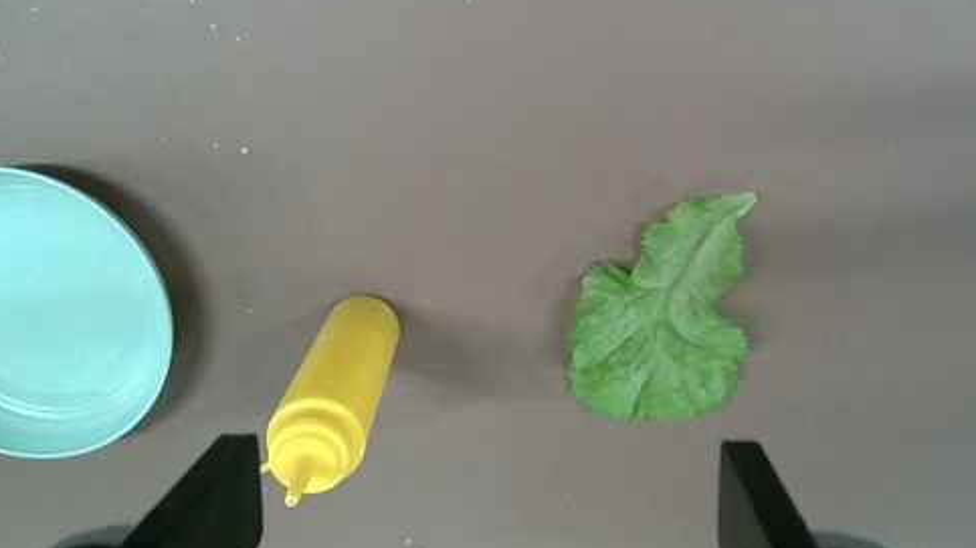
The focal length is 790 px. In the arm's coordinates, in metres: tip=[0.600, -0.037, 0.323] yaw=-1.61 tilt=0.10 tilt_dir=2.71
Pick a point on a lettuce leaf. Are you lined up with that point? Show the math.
Lettuce leaf: at (657, 352)
Spot straight below the gripper: (545, 160)
Error right in the image ≈ 0.071 m
Error up in the image ≈ -0.124 m
Image right, in the arm's axes = (cos(yaw), sin(yaw)) = (cos(-1.61), sin(-1.61)) = (-0.039, -0.999)
Image up, in the arm's axes = (-sin(yaw), cos(yaw)) = (0.999, -0.039)
Move = error right * image right + error up * image up = 0.071 * (-0.039, -0.999) + (-0.124) * (0.999, -0.039) = (-0.127, -0.066) m
Goal = tip + move = (0.600, -0.037) + (-0.127, -0.066) = (0.473, -0.103) m
Distance to move = sqrt((-0.127)^2 + (-0.066)^2) = 0.143 m
Lined up (within 0.02 m)? 0.143 >= 0.02, so no
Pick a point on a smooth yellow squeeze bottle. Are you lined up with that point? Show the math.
Smooth yellow squeeze bottle: at (316, 437)
Spot straight below the gripper: (545, 160)
Error right in the image ≈ -0.102 m
Error up in the image ≈ -0.100 m
Image right, in the arm's axes = (cos(yaw), sin(yaw)) = (cos(-1.61), sin(-1.61)) = (-0.039, -0.999)
Image up, in the arm's axes = (-sin(yaw), cos(yaw)) = (0.999, -0.039)
Move = error right * image right + error up * image up = -0.102 * (-0.039, -0.999) + (-0.100) * (0.999, -0.039) = (-0.096, 0.106) m
Goal = tip + move = (0.600, -0.037) + (-0.096, 0.106) = (0.504, 0.069) m
Distance to move = sqrt((-0.096)^2 + 0.106^2) = 0.143 m
Lined up (within 0.02 m)? 0.143 >= 0.02, so no
